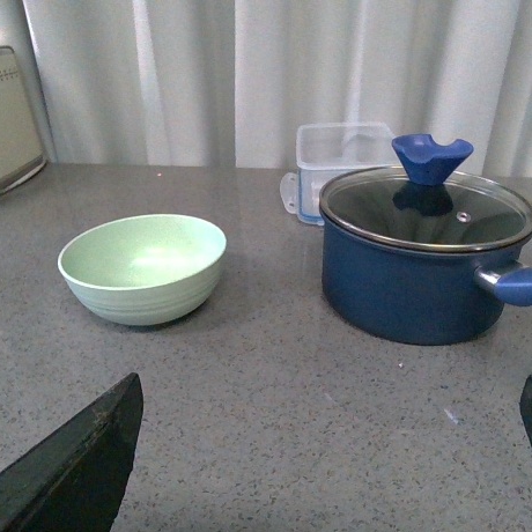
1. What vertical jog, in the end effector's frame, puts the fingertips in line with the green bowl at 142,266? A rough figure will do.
down: 14 cm
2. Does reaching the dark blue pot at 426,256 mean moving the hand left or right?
right
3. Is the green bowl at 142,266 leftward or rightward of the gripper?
left
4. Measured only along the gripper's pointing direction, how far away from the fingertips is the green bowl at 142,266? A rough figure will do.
roughly 31 cm
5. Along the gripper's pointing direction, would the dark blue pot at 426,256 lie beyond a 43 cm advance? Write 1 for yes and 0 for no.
0
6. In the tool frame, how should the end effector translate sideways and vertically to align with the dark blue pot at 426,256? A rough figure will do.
right: 9 cm, then down: 7 cm
